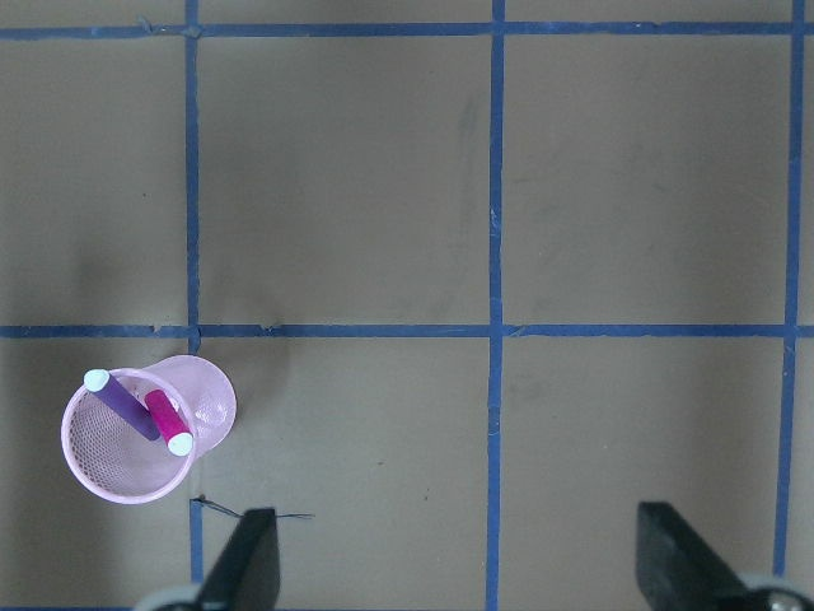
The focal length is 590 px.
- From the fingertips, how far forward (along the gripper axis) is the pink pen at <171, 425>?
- 8.8 inches.
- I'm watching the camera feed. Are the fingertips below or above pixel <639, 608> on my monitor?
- Above.
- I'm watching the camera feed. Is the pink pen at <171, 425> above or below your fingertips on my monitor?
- Above.
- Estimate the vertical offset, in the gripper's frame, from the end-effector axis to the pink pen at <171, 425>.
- Down by 1.8 inches.
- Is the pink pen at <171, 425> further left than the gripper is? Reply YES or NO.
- YES.
